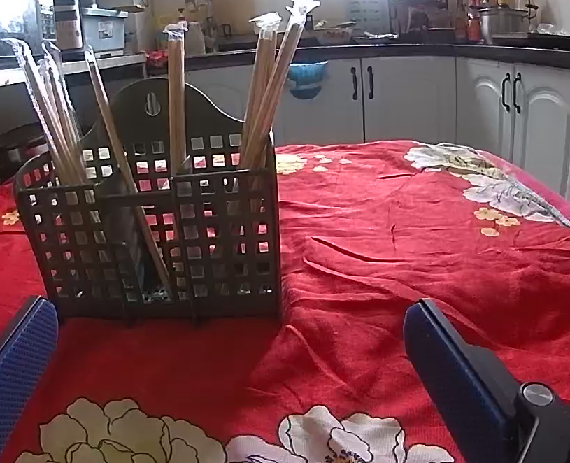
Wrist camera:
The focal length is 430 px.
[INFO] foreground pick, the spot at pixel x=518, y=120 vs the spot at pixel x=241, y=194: The spot at pixel x=241, y=194.
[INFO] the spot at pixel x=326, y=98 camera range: 162.7 centimetres.
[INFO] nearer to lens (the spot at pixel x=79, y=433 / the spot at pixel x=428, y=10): The spot at pixel x=79, y=433.
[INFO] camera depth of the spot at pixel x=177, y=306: 29.2 centimetres.
